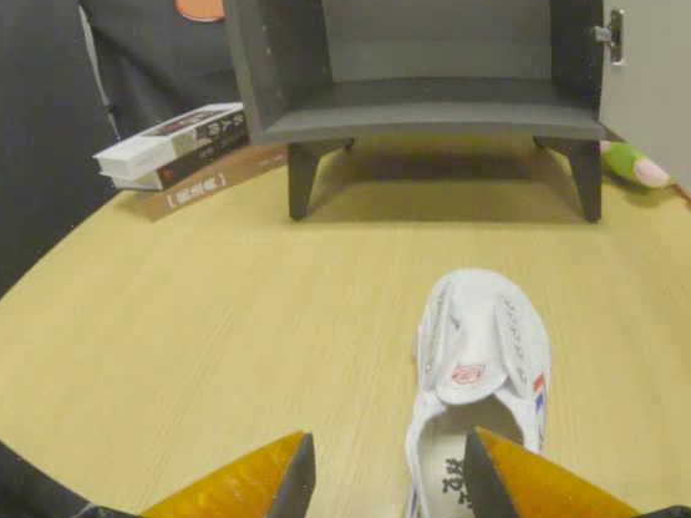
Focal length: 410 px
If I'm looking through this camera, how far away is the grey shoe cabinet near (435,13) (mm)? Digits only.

479

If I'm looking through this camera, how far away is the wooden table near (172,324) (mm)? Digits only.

345

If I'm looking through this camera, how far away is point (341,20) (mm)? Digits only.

515

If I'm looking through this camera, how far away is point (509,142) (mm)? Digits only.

623

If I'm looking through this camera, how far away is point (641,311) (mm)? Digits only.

274

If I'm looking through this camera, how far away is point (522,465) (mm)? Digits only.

103

